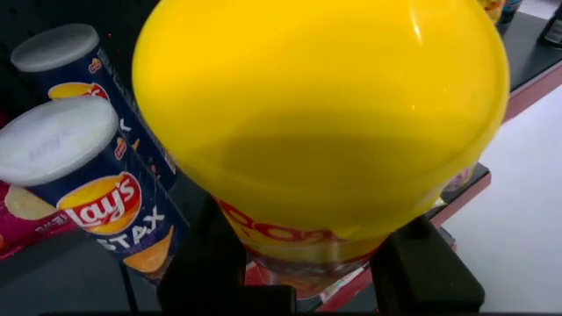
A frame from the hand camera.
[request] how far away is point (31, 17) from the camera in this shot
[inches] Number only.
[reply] 13.1
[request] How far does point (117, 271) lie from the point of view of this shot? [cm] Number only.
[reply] 32.9
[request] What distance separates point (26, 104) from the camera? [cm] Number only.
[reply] 36.1
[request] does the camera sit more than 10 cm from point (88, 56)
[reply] yes
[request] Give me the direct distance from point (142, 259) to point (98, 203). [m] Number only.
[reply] 0.072
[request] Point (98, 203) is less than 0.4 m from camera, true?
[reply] yes
